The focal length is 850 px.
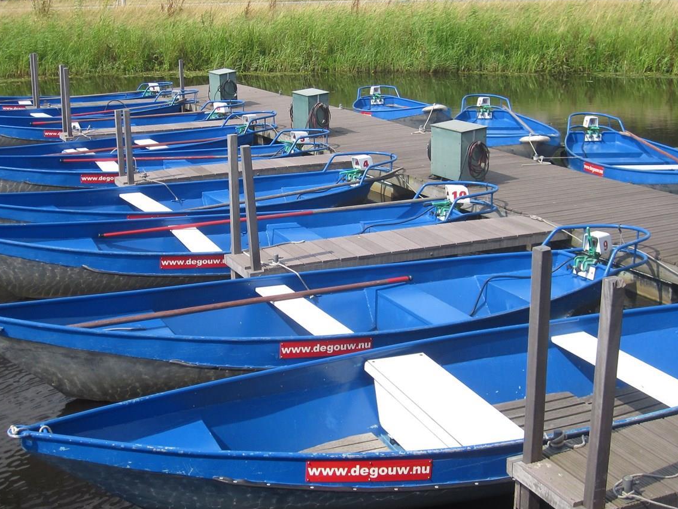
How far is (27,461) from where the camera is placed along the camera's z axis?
19.6 feet

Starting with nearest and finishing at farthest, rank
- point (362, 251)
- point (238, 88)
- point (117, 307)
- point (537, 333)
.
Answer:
point (537, 333), point (117, 307), point (362, 251), point (238, 88)

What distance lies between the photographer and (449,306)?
6.99 meters

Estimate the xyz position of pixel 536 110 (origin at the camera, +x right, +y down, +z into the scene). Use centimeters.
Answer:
(446, -326, 1919)

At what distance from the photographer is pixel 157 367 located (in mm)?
5959

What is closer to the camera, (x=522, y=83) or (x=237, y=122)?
(x=237, y=122)

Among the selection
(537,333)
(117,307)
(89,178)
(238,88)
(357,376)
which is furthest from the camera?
(238,88)

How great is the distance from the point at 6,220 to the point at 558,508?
23.9 ft

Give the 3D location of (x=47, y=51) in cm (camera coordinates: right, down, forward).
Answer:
(-843, -587, 2388)

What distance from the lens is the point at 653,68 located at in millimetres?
23096

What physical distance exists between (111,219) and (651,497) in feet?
20.6

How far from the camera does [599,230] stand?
325 inches

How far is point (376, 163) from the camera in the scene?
12.0 meters

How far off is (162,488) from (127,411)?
0.49 meters

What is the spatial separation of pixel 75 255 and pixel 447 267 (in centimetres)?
344

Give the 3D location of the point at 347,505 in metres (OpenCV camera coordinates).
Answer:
(0.04, 1.41, 4.87)

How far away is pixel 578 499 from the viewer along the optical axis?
13.7ft

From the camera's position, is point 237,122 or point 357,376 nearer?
point 357,376

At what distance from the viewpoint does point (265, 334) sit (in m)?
6.73

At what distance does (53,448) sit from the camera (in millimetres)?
4373

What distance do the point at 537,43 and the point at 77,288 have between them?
60.6 ft

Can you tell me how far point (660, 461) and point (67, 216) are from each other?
6.78 meters

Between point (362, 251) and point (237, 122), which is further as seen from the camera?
point (237, 122)
